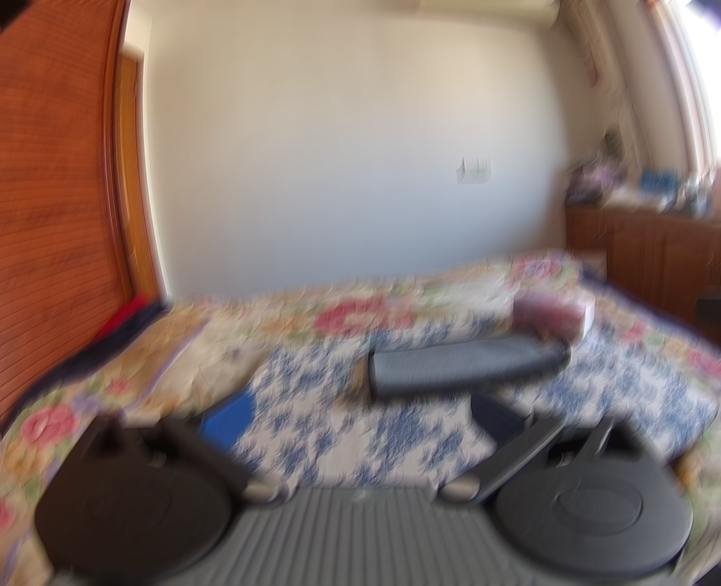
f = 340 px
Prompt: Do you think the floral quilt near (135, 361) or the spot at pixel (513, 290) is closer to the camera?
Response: the floral quilt near (135, 361)

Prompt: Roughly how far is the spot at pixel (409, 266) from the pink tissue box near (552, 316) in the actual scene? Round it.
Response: 53 in

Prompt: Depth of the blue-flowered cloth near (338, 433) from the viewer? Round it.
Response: 15 in

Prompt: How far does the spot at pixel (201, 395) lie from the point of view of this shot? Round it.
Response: 21 in

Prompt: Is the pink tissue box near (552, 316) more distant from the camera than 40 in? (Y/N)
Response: N

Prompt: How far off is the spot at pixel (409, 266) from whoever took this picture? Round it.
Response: 73 in

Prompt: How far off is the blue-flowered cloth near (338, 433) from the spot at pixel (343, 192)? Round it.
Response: 62 in

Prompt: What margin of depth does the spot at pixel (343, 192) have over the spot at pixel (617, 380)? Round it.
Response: 53 in

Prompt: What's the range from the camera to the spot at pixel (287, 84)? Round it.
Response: 60 in

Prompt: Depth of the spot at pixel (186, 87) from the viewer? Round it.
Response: 58 in

